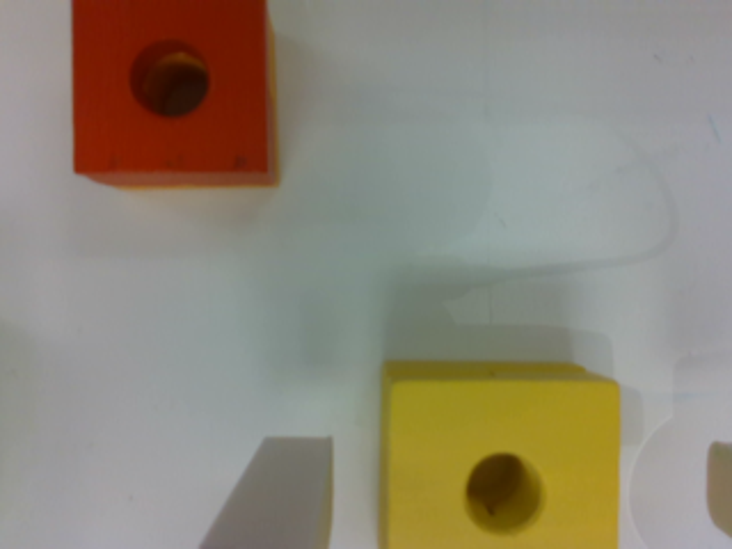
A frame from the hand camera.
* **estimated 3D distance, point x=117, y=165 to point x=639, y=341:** 0.134 m.
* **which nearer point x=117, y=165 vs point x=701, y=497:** Point x=117, y=165.
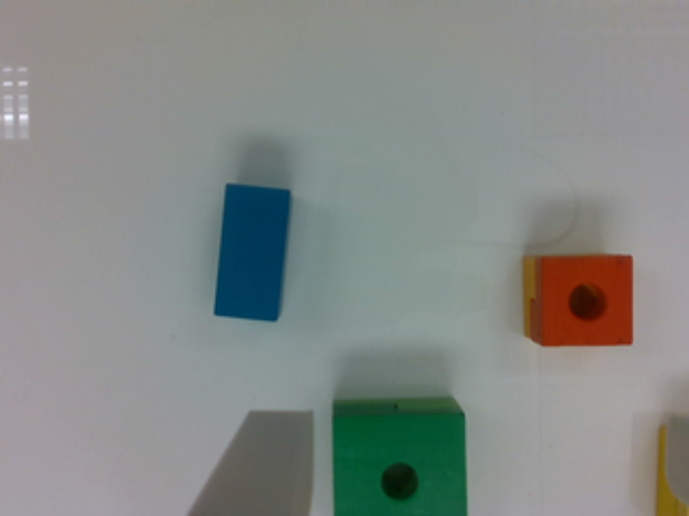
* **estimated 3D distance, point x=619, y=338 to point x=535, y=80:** 0.128 m.
